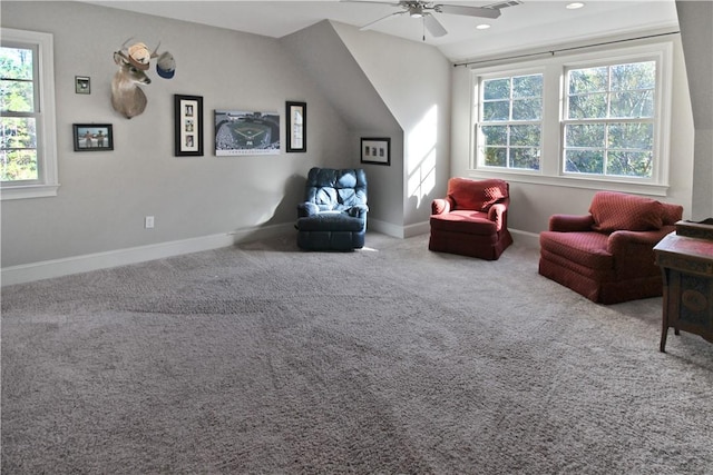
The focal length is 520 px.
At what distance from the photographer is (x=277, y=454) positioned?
222cm

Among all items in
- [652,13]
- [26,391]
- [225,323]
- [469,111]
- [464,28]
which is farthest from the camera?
[469,111]

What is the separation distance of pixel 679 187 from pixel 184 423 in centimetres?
470

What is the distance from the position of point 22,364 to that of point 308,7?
3695 mm

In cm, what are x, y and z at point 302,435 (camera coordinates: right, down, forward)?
(-24, 89, 235)

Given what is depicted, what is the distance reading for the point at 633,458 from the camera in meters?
2.19

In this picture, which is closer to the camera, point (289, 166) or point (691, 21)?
point (691, 21)

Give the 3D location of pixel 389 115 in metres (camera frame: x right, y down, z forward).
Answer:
(0.39, -1.46, 6.26)

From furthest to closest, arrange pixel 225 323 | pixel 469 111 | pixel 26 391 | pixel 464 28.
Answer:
pixel 469 111
pixel 464 28
pixel 225 323
pixel 26 391

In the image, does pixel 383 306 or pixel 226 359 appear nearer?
pixel 226 359

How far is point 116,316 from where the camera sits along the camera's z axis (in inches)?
152

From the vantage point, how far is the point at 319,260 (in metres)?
5.48

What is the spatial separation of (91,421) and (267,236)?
414cm

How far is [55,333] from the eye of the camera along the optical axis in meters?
3.53

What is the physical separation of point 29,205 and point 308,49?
330cm

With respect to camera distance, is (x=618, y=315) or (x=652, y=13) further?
(x=652, y=13)

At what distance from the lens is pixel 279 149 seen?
6395mm

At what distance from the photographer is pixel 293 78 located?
640cm

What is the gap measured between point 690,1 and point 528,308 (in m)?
2.24

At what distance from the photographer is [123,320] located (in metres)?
3.77

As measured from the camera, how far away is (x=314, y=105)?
667 cm

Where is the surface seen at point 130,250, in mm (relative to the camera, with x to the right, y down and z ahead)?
(-2289, 136, 5320)

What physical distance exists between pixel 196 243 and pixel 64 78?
2.06 m
